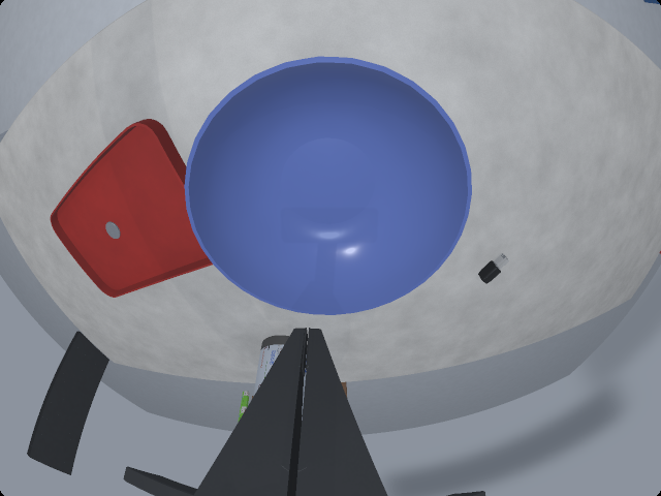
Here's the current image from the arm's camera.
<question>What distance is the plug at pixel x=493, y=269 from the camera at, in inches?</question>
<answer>9.5in.</answer>
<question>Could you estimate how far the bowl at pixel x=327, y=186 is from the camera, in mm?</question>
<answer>194mm.</answer>
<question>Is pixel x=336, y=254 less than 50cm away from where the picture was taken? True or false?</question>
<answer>True.</answer>
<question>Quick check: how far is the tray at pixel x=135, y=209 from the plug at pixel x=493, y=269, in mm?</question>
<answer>378mm.</answer>
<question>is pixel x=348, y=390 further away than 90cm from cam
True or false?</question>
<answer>True.</answer>
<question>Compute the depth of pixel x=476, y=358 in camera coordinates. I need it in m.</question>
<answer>0.402m.</answer>
